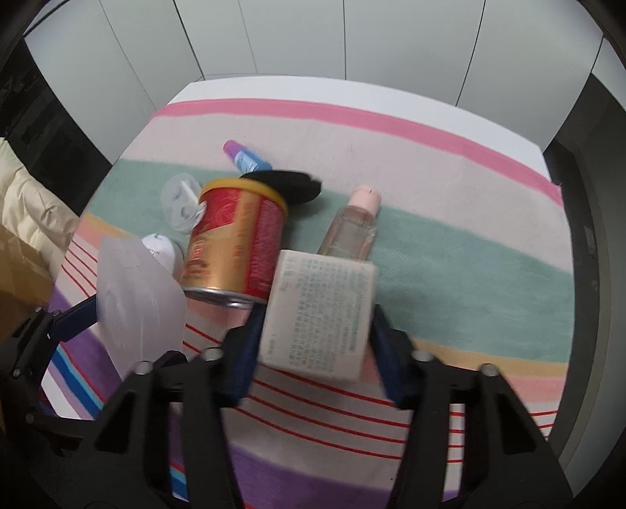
Which one is closer up, the pale pink cap at (365, 199) or the point at (229, 103)?

The pale pink cap at (365, 199)

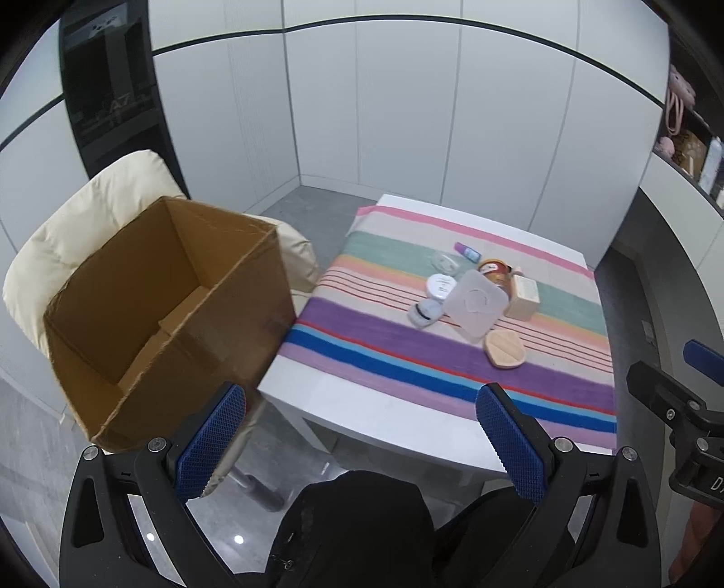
Which one is closer up, the counter at (362, 407) or the open cardboard box at (150, 317)?

The counter

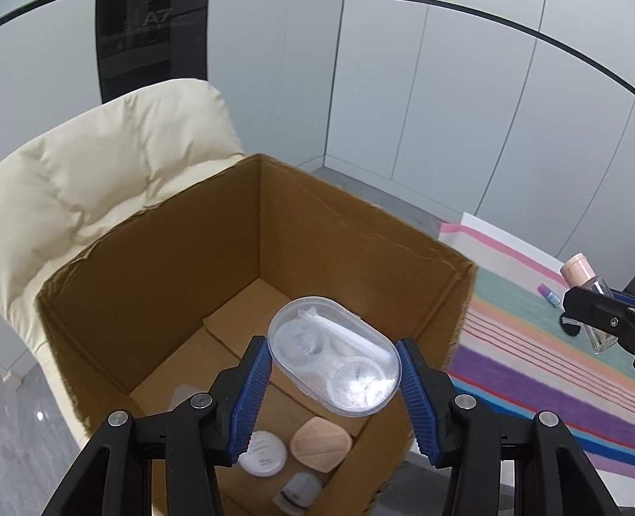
Which one is closer up, the cream padded chair at (93, 175) or the open cardboard box at (150, 252)?

The open cardboard box

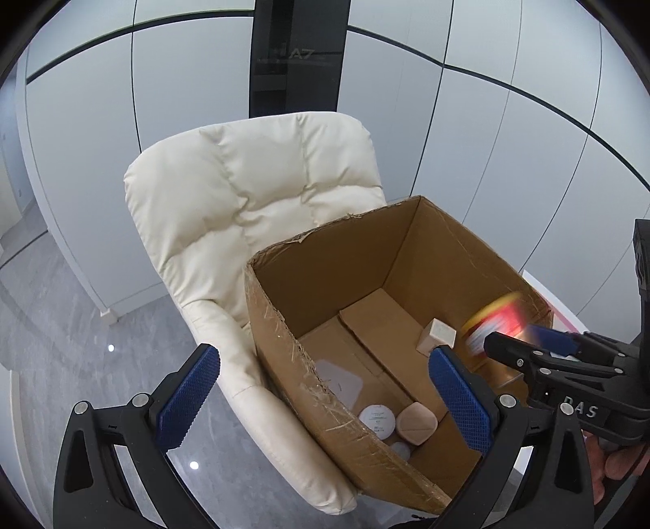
Which one is closer up, the point at (386, 270) or the cream padded chair at (244, 183)?

The cream padded chair at (244, 183)

